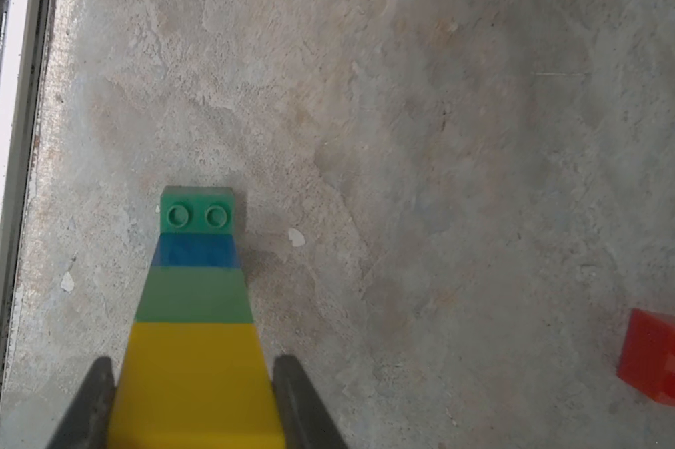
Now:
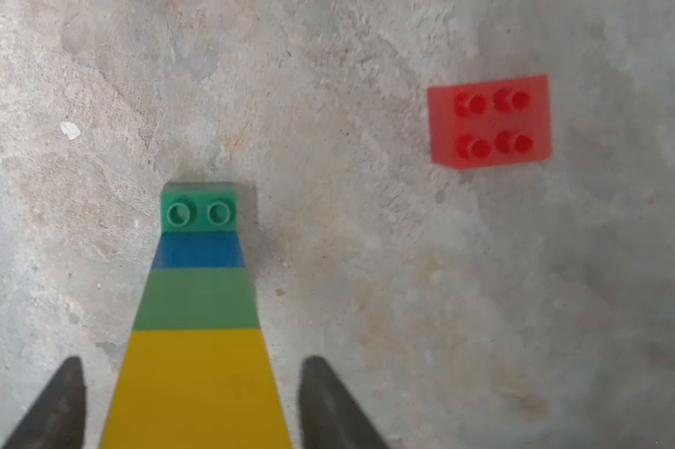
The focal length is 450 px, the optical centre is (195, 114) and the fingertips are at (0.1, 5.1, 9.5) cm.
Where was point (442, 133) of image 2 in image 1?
[637, 354]
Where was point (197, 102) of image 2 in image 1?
[422, 252]
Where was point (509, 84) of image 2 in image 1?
out of view
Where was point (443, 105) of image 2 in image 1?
[645, 330]
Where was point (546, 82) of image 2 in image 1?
out of view
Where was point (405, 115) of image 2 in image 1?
[605, 326]
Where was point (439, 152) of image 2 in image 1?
[628, 370]
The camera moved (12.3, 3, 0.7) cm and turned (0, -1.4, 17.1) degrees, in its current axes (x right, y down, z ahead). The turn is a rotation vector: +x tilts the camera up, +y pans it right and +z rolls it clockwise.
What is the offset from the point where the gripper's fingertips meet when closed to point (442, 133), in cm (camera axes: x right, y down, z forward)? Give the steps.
Same point in image 1: (637, 354)
Lens distortion: small
With the camera's turn undone = (637, 354) rotated by (0, 1.4, -17.1) degrees = (712, 214)
Parallax in x = 712 - 442 = 270 px
Pixels from centre = 712 - 195 = 517 px
Depth = (focal length × move right - pixels from centre × move ahead) / parallax = (450 × 12.3 - 517 × 0.7) / 270 = (5535 - 361.9) / 270 = 5173.1 / 270 = 19.2 cm
Right of the camera = (x - centre x) × depth / focal length = (442 - 195) × 19.2 / 450 = 10.5 cm
Down from the camera = (y - centre y) × depth / focal length = (133 - 114) × 19.2 / 450 = 0.8 cm
From the fingertips = (right, down, depth) - fingertips = (10.5, 0.8, 19.2) - (0.1, 5.1, 9.5) = (10.4, -4.3, 9.7) cm
Between the fingers? no
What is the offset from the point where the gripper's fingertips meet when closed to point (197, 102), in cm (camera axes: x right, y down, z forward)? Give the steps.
Same point in image 1: (422, 252)
Lens distortion: small
With the camera's turn undone = (422, 252) rotated by (0, 1.4, -17.1) degrees = (467, 178)
Parallax in x = 467 - 197 = 270 px
Pixels from centre = 467 - 195 = 272 px
Depth = (focal length × move right - pixels from centre × move ahead) / parallax = (450 × 12.3 - 272 × 0.7) / 270 = (5535 - 190.4) / 270 = 5344.6 / 270 = 19.8 cm
Right of the camera = (x - centre x) × depth / focal length = (197 - 195) × 19.8 / 450 = 0.1 cm
Down from the camera = (y - centre y) × depth / focal length = (102 - 114) × 19.8 / 450 = -0.5 cm
From the fingertips = (right, down, depth) - fingertips = (0.1, -0.5, 19.8) - (0.1, 5.1, 9.5) = (0.0, -5.6, 10.3) cm
Between the fingers? no
